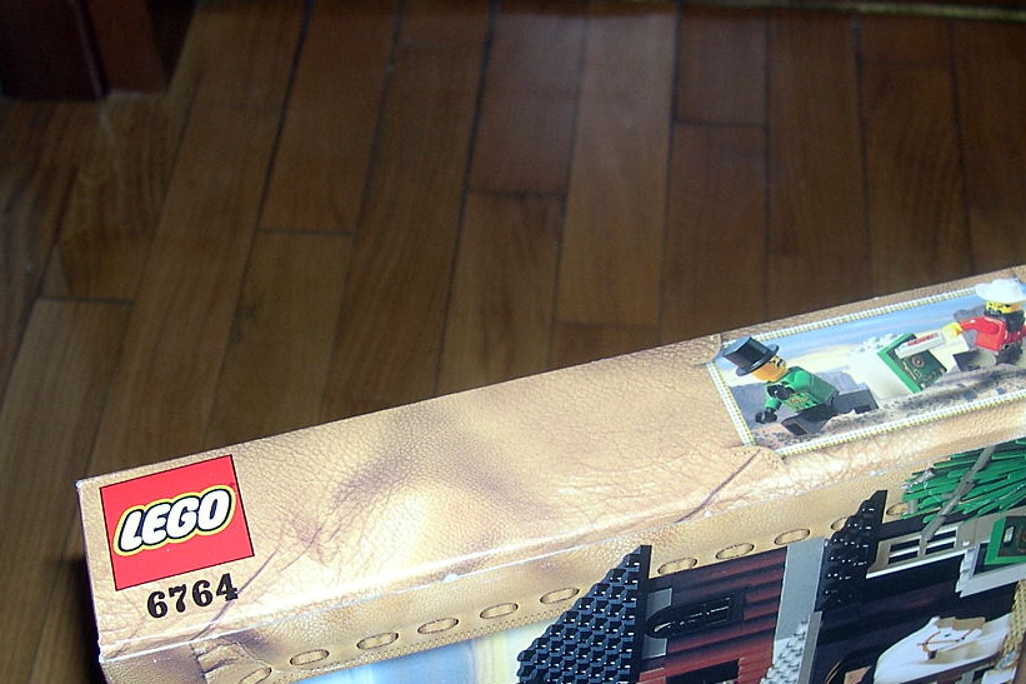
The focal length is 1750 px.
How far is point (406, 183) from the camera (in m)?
1.028
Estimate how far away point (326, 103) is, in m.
1.075
